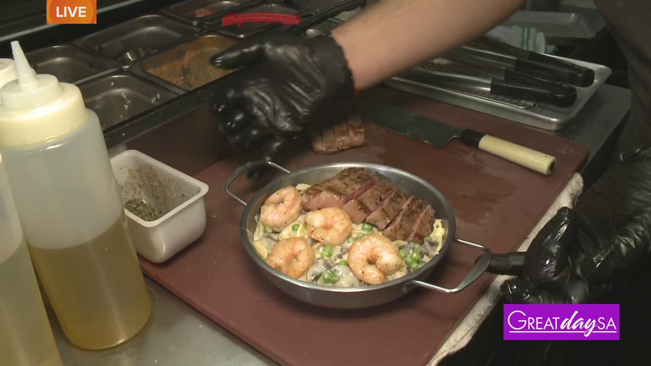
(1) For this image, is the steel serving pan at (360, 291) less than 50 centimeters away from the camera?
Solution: No
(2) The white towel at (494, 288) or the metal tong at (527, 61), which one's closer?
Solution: The white towel
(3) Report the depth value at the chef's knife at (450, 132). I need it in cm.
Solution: 93.9 centimeters
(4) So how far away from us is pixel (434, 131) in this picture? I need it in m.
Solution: 0.943 meters
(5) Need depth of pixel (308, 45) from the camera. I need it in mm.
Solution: 832 millimeters
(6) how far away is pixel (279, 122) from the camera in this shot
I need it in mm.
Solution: 839 millimeters
